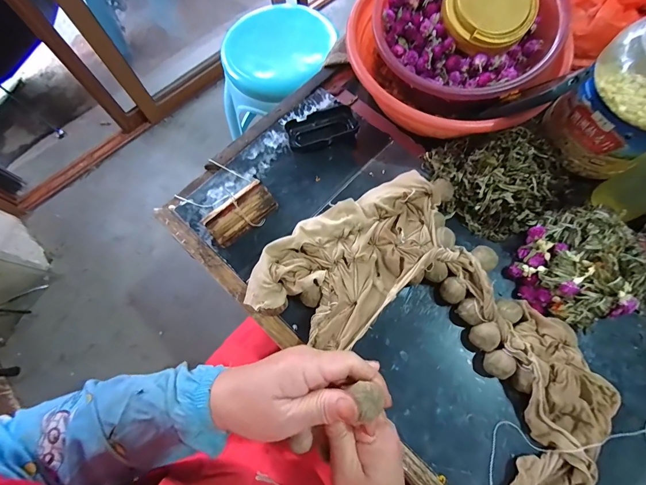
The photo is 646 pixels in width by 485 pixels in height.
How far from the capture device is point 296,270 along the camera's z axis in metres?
0.39

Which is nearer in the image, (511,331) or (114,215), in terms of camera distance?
(511,331)

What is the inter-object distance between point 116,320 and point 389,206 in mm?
1062

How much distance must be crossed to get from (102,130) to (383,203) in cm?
139.7

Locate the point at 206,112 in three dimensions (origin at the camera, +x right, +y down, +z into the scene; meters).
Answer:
(-0.468, -0.521, 1.299)

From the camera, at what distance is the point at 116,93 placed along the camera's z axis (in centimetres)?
153.5

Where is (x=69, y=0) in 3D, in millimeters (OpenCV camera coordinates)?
(-752, -716, 957)

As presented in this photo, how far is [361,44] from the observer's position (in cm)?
49.0

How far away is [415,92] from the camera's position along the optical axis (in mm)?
486

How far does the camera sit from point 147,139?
129.4cm

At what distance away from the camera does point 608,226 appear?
402 mm

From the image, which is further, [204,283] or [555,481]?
[204,283]

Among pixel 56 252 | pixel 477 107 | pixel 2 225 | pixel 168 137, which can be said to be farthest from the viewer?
pixel 168 137

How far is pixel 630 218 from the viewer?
436 mm

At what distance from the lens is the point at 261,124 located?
20.42 inches

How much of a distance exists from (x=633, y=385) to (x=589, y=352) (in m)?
0.06

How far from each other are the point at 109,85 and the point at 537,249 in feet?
6.16

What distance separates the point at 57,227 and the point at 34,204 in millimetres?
139

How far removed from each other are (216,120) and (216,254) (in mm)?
1025

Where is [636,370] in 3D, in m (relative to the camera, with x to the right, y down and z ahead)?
(0.375, 0.153, 0.386)

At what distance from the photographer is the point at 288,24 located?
0.83 m

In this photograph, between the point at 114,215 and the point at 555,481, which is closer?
the point at 555,481

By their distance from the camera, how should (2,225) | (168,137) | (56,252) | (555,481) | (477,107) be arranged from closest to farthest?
(555,481) < (477,107) < (2,225) < (56,252) < (168,137)
